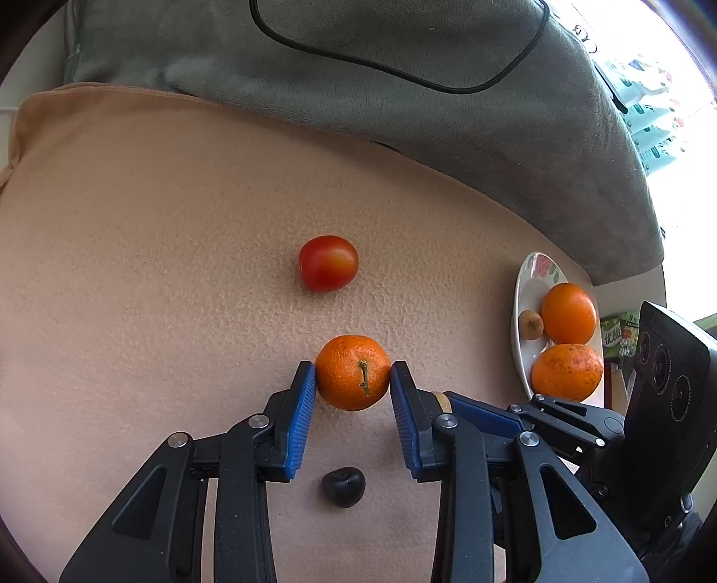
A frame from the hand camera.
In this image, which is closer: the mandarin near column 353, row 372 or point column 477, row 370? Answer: mandarin near column 353, row 372
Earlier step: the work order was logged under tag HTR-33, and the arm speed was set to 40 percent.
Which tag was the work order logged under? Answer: The work order was logged under tag HTR-33.
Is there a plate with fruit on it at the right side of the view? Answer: Yes, there is a plate with fruit on it at the right side.
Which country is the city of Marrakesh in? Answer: Morocco
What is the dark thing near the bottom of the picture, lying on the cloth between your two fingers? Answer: It is a small, shiny, black, rounded object.
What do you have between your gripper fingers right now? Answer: A small orange citrus fruit with a bit of green stem is between my gripper fingers.
